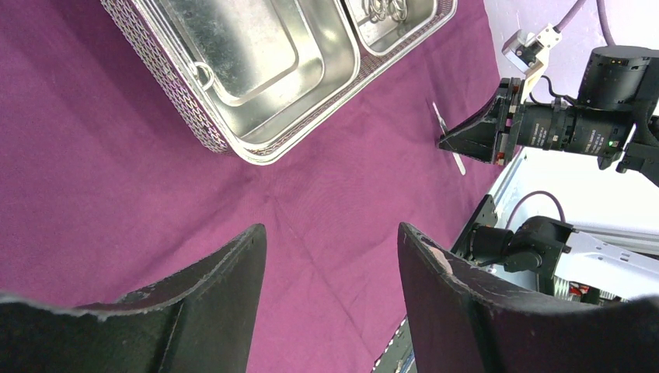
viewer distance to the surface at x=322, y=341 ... 37.6 centimeters
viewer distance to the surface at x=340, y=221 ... 38.3 centimeters
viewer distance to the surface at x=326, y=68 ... 33.9 centimeters
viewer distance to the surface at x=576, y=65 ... 60.5 centimeters
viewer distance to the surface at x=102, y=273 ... 23.2 centimeters
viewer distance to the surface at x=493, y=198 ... 66.1 centimeters
